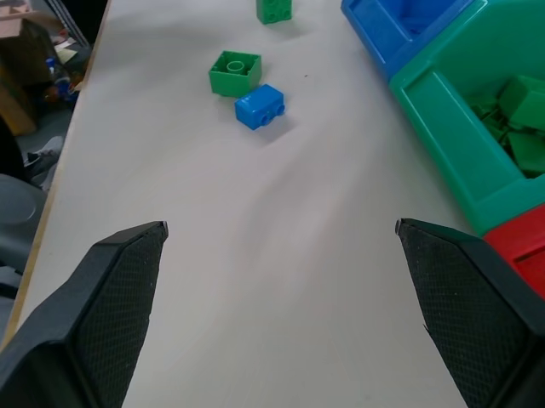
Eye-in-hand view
Prompt: Where in the image do you see any blocks, and how far from the camera (in meters)? Don't guess: give "unknown" if it isn't shown.
Response: (259, 105), 0.236 meters

Prompt: Next: the spot at pixel (239, 334) or the spot at pixel (150, 307), which is closer to the camera?
Response: The spot at pixel (150, 307).

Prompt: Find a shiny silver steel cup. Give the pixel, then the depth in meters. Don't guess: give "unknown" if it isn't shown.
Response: unknown

